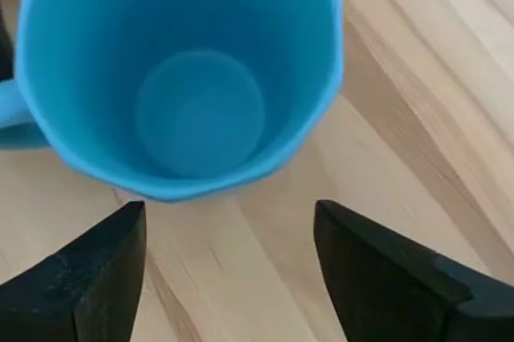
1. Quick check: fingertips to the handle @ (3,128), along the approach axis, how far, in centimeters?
3.4
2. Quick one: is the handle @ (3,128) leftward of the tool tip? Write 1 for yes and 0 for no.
1
